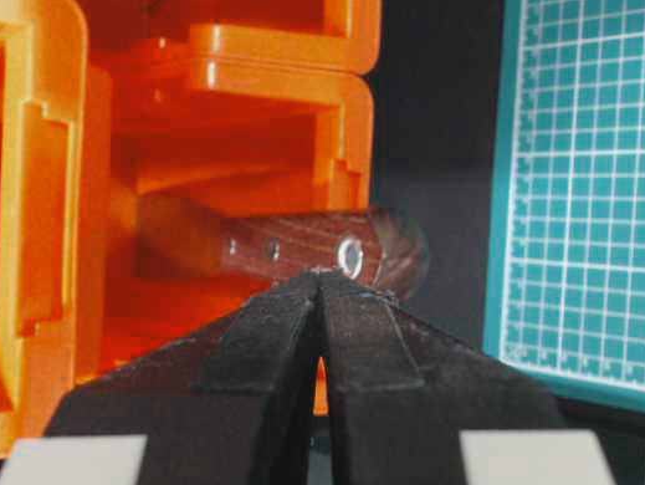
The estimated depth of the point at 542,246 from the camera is 363 mm.
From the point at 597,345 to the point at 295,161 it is 157 mm.
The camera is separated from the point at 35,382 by 192 mm.
